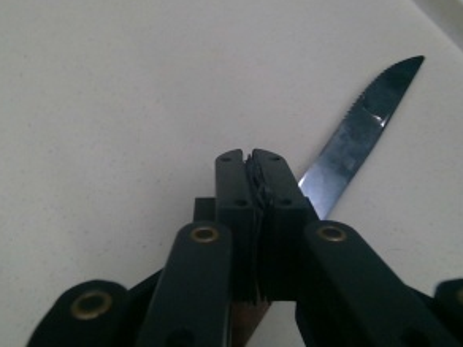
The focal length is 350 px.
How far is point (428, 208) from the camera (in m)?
0.128
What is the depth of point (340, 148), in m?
0.132
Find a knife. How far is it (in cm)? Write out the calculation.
Position in the image: (360, 132)
Edge pixels: (344, 118), (376, 140)
Span in pixels = sqrt((376 - 344)**2 + (140 - 118)**2) = 39 px
Physical span ~ 1.5 cm
Depth = focal length * physical span / span in pixels = 350 * 1.5 / 39 = 13.5 cm
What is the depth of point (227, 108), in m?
0.131
